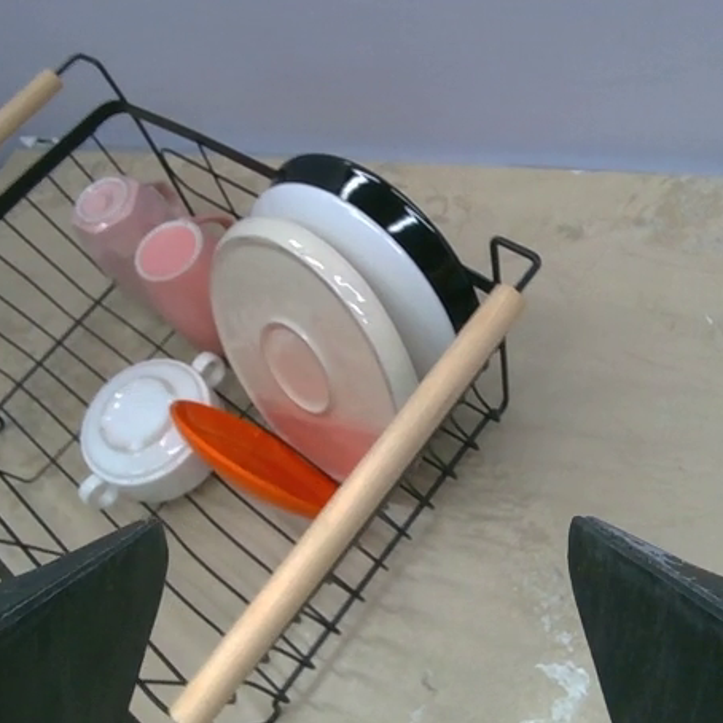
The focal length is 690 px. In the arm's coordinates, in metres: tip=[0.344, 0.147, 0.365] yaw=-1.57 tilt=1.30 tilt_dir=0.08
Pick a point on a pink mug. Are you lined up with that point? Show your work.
Pink mug: pixel (174, 252)
Spot straight below the gripper: (514, 696)
Gap right in the picture ≈ -0.208 m
Gap up in the picture ≈ 0.301 m
Picture right, in the arm's axes = (cos(yaw), sin(yaw)) = (cos(-1.57), sin(-1.57)) = (0.001, -1.000)
Picture up, in the arm's axes = (-sin(yaw), cos(yaw)) = (1.000, 0.001)
Move = gap right × picture right + gap up × picture up = -0.208 × (0.001, -1.000) + 0.301 × (1.000, 0.001) = (0.301, 0.208) m
New position = tip + move = (0.344, 0.147) + (0.301, 0.208) = (0.645, 0.355) m
Distance to move = √(0.301² + 0.208²) = 0.366 m
Lined up (within 0.02 m)? 0.366 ≥ 0.02, so no
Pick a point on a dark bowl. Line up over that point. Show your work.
Dark bowl: pixel (319, 171)
Spot straight below the gripper: (514, 696)
Gap right in the picture ≈ -0.068 m
Gap up in the picture ≈ 0.279 m
Picture right, in the arm's axes = (cos(yaw), sin(yaw)) = (cos(-1.57), sin(-1.57)) = (0.001, -1.000)
Picture up, in the arm's axes = (-sin(yaw), cos(yaw)) = (1.000, 0.001)
Move = gap right × picture right + gap up × picture up = -0.068 × (0.001, -1.000) + 0.279 × (1.000, 0.001) = (0.279, 0.068) m
New position = tip + move = (0.344, 0.147) + (0.279, 0.068) = (0.623, 0.215) m
Distance to move = √(0.279² + 0.068²) = 0.287 m
Lined up already (within 0.02 m)? 0.287 ≥ 0.02, so no
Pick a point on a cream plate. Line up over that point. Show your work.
Cream plate: pixel (319, 362)
Spot straight below the gripper: (514, 696)
Gap right in the picture ≈ -0.092 m
Gap up in the picture ≈ 0.190 m
Picture right, in the arm's axes = (cos(yaw), sin(yaw)) = (cos(-1.57), sin(-1.57)) = (0.001, -1.000)
Picture up, in the arm's axes = (-sin(yaw), cos(yaw)) = (1.000, 0.001)
Move = gap right × picture right + gap up × picture up = -0.092 × (0.001, -1.000) + 0.190 × (1.000, 0.001) = (0.190, 0.092) m
New position = tip + move = (0.344, 0.147) + (0.190, 0.092) = (0.534, 0.239) m
Distance to move = √(0.190² + 0.092²) = 0.211 m
Lined up already (within 0.02 m)? 0.211 ≥ 0.02, so no
